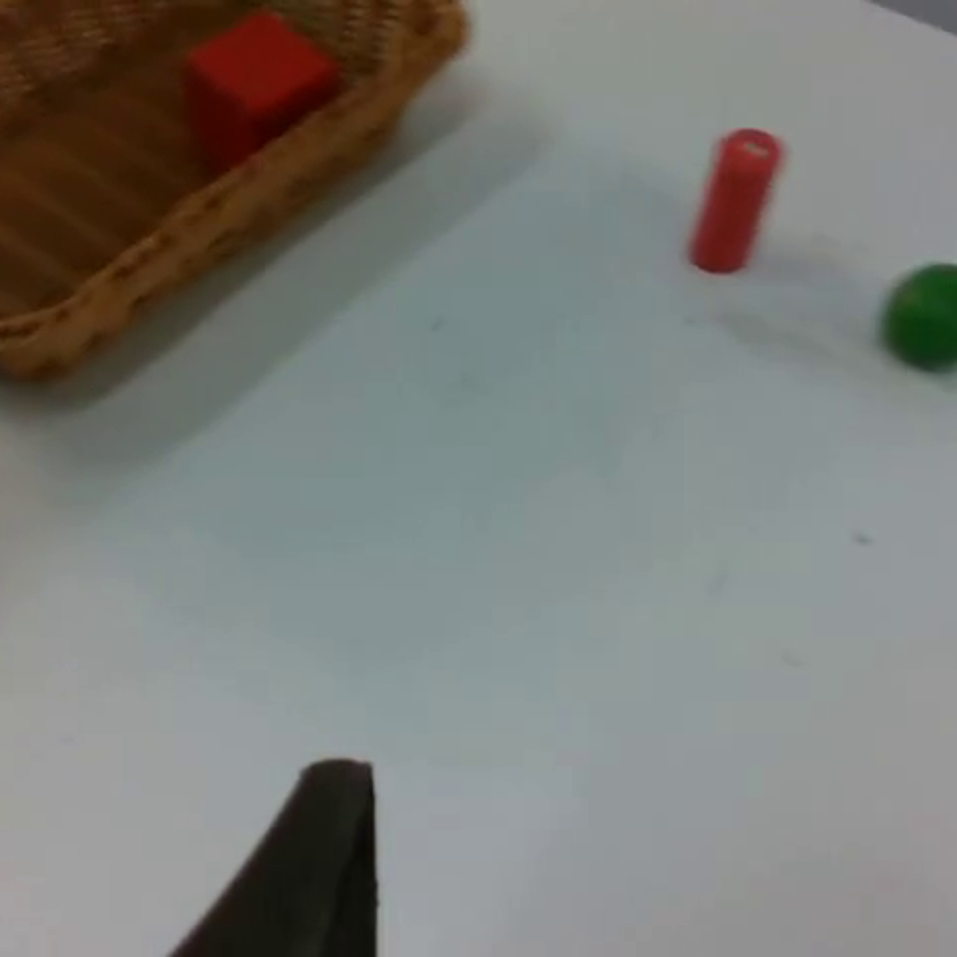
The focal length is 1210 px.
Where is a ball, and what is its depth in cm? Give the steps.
Position in the image: (938, 318)
Endpoints: (921, 370), (955, 266)
Apparent size = √((955 − 921)² + (370 − 266)²) = 109 px
Actual size ≈ 4.4 cm
Depth = focal length × actual size / apparent size = 1210 × 4.4 / 109 = 48.8 cm
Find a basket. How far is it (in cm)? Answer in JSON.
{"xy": [52, 339], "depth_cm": 45.4}
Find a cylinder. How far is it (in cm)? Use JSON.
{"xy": [732, 200], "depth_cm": 52.2}
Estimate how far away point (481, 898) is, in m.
0.383
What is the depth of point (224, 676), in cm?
42.9
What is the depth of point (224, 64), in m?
0.537
